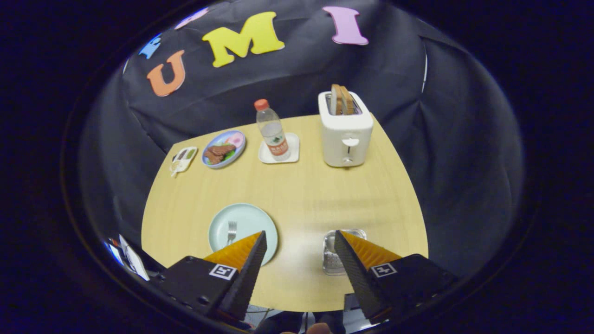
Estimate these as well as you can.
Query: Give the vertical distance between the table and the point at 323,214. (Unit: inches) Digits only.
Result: 0.0
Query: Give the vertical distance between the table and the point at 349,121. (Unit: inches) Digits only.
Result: 6.7
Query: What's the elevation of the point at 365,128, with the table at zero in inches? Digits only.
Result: 6.4
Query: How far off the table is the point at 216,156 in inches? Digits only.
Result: 1.3
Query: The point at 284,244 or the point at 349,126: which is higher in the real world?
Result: point at 349,126
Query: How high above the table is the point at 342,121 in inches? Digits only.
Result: 6.7
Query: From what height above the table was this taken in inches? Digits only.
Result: 14.2
